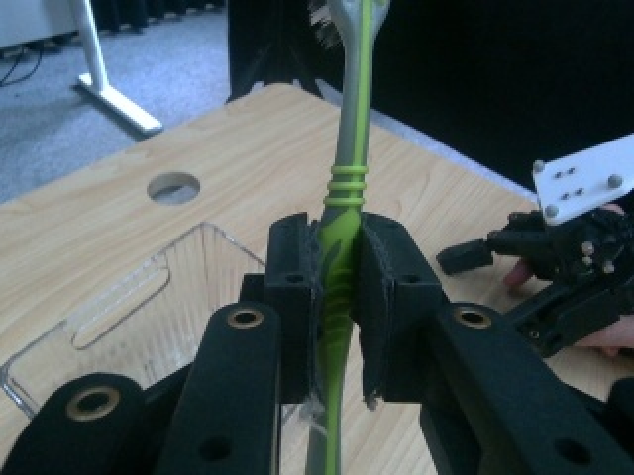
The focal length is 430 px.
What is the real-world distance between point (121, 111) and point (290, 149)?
1191 millimetres

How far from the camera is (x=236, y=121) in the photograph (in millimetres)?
501

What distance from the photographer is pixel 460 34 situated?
1.128m

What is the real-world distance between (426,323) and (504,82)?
1.207m

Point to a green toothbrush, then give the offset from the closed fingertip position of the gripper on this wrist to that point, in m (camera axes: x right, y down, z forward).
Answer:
(345, 149), offset (0.003, -0.027, -0.016)

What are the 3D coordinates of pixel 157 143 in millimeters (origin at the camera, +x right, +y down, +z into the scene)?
(-171, -101, 451)

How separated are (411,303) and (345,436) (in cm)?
21.7

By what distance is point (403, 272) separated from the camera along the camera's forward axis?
0.081 meters

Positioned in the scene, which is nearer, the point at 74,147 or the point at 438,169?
the point at 438,169

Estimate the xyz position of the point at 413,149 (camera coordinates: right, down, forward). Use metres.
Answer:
(0.110, -0.102, 0.502)

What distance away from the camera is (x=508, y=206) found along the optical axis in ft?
1.472

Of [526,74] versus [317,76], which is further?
[317,76]

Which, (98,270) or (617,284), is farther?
(98,270)

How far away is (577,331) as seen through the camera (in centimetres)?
27.2

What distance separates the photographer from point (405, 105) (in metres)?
1.306

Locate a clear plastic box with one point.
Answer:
(141, 305)

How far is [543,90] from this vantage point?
106.9 cm

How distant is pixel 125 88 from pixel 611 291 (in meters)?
1.730

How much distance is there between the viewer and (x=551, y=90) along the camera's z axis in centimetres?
105.8
